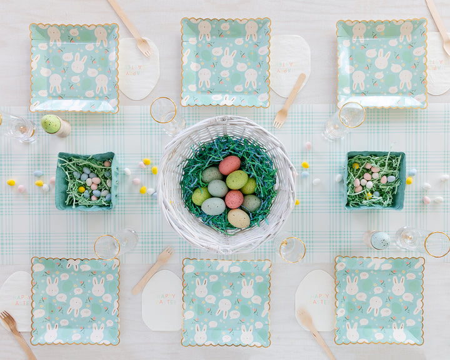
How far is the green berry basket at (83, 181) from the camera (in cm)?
94.8
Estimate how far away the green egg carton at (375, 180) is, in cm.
94.1
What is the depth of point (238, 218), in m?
0.867
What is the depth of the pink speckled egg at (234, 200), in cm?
87.5
